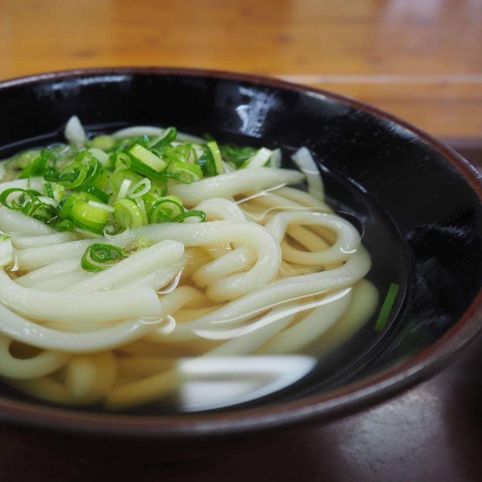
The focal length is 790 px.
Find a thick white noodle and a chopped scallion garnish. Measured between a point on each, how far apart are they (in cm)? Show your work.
Thick white noodle: at (269, 301), depth ≈ 21.5 cm
Chopped scallion garnish: at (387, 307), depth ≈ 21.1 cm
Gap in the image plane ≈ 3.1 cm
Depth gap = 21.5 - 21.1 = 0.4 cm
Distance = √(gap in the image plane² + depth gap²) = √(3.1² + 0.4²) = 3.1 cm
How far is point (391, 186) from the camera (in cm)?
24.0
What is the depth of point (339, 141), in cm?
26.0
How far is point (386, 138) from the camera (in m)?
0.242
